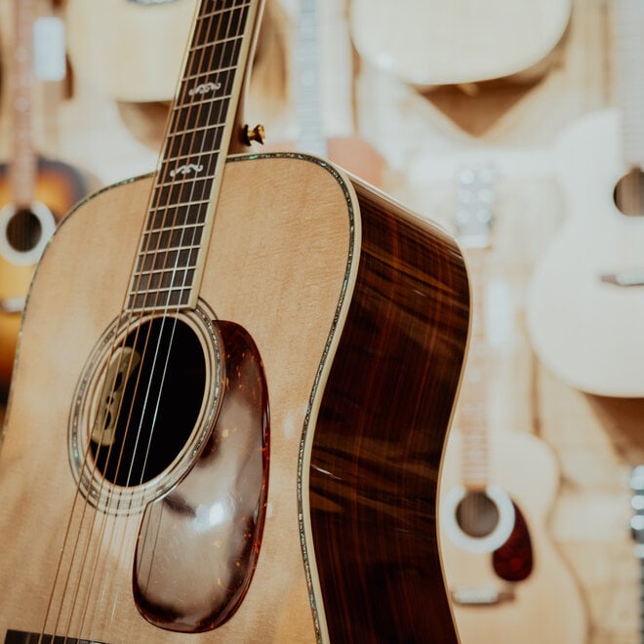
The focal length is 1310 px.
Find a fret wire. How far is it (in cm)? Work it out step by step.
Pixel: (173, 249)
Edges: (140, 254), (200, 245)
Size in the image = √((200 - 140)² + (254 - 245)²) = 61 px
Actual size ≈ 5.0 cm
Distance = focal length × actual size / size in the image = 1310 × 5.0 / 61 = 107.4 cm
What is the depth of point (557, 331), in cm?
148.9
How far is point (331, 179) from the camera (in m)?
1.041
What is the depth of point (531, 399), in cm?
159.6
